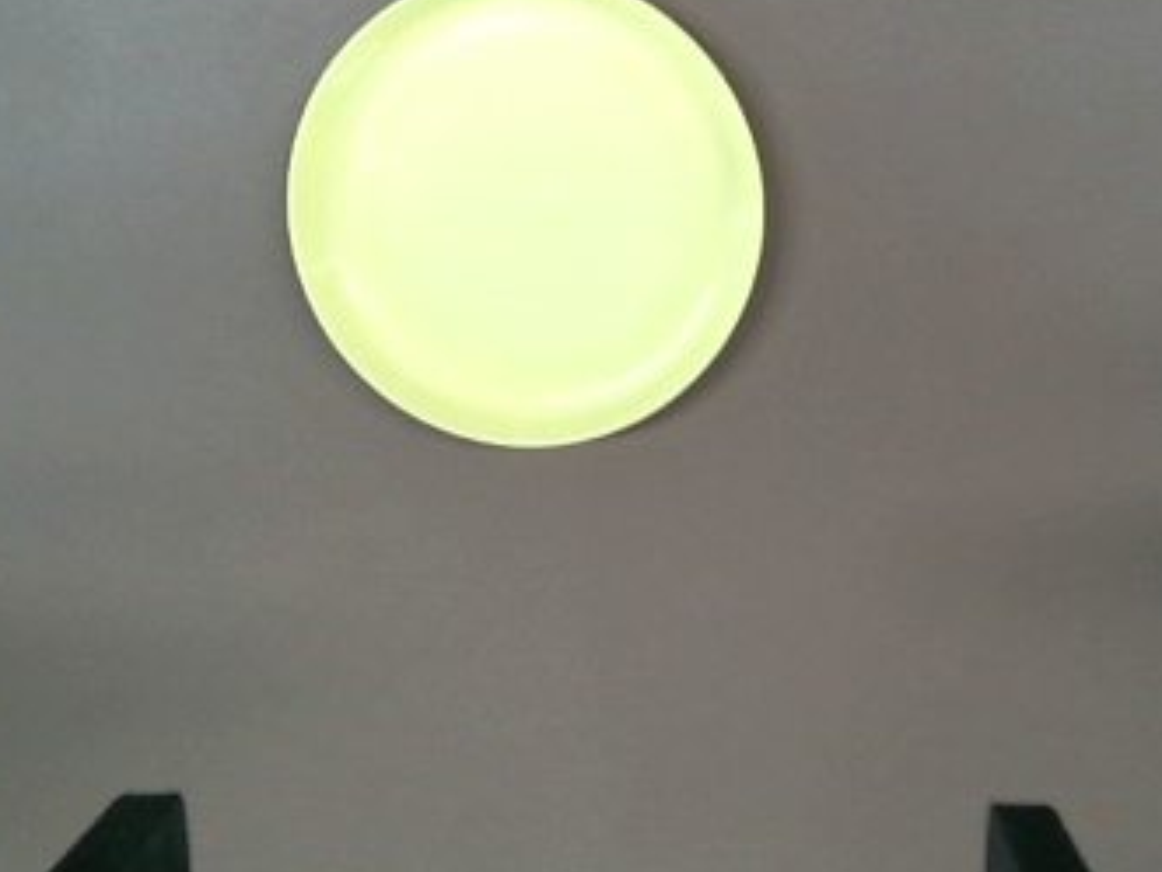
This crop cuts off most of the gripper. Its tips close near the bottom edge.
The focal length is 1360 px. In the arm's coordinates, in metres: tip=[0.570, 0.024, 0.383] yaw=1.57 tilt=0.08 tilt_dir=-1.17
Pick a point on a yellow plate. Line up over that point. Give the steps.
Yellow plate: at (523, 183)
Where the gripper would land: (729, 349)
Gap right in the picture: about -0.080 m
Gap up in the picture: about 0.068 m
Picture right, in the arm's axes = (cos(yaw), sin(yaw)) = (cos(1.57), sin(1.57)) = (0.001, 1.000)
Picture up, in the arm's axes = (-sin(yaw), cos(yaw)) = (-1.000, 0.001)
Move = gap right * picture right + gap up * picture up = -0.080 * (0.001, 1.000) + 0.068 * (-1.000, 0.001) = (-0.068, -0.080) m
Goal = tip + move = (0.570, 0.024) + (-0.068, -0.080) = (0.502, -0.056) m
Distance to move = sqrt((-0.068)^2 + (-0.080)^2) = 0.105 m
Lined up to begin with (within 0.02 m)? 0.105 >= 0.02, so no
